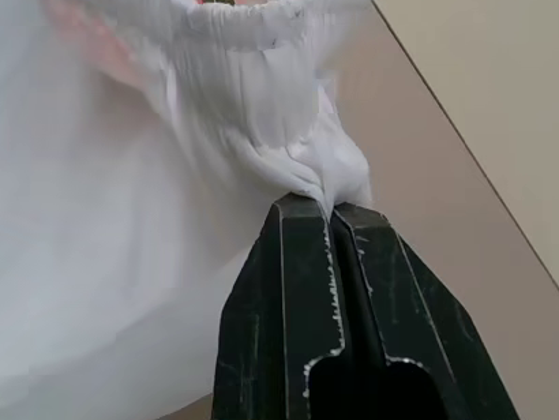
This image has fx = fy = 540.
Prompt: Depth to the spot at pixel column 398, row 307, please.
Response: 6.5 centimeters

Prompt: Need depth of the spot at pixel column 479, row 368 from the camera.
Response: 6.1 centimeters

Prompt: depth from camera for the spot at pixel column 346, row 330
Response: 6.2 centimeters

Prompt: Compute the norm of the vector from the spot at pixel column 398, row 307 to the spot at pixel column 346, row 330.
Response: 0.7 centimeters

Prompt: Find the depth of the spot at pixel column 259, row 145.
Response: 9.2 centimeters

